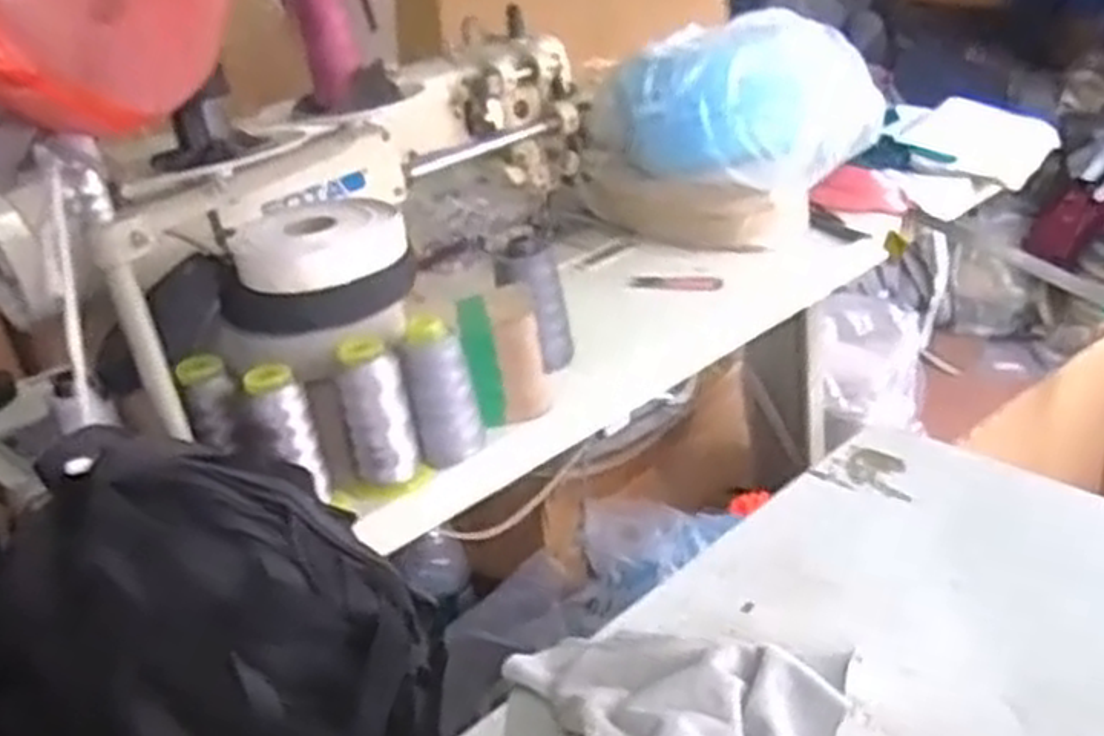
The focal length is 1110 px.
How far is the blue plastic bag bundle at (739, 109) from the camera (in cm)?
114.7
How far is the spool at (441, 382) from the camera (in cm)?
84.9
